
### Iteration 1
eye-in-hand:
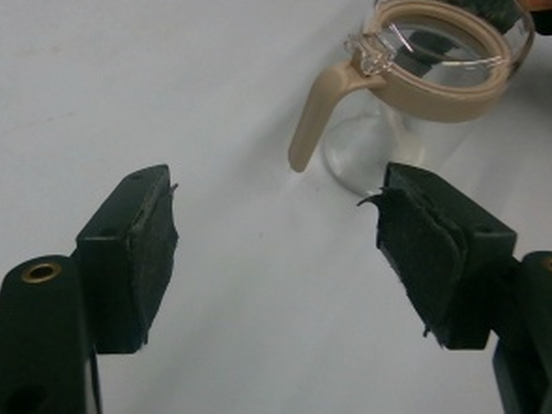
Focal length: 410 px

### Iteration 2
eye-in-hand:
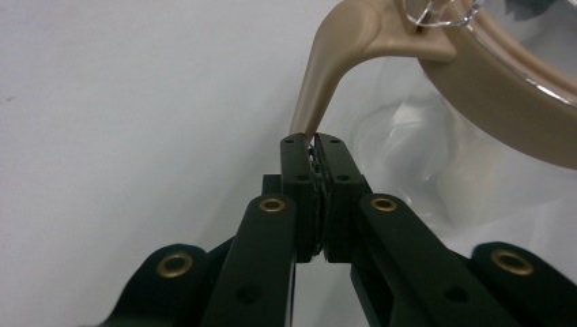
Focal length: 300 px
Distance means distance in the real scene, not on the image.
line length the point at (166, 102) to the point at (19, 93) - 7.6 cm
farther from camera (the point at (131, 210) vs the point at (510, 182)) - the point at (510, 182)
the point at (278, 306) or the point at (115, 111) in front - the point at (278, 306)
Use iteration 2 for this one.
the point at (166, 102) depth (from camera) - 15.8 cm
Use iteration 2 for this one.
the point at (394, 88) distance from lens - 17.5 cm
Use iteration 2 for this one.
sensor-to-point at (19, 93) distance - 15.5 cm
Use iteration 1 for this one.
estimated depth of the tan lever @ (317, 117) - 20.9 cm
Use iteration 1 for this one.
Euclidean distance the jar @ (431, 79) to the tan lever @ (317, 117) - 5.6 cm
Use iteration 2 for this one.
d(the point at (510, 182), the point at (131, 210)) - 19.0 cm
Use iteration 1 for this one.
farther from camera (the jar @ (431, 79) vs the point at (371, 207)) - the point at (371, 207)
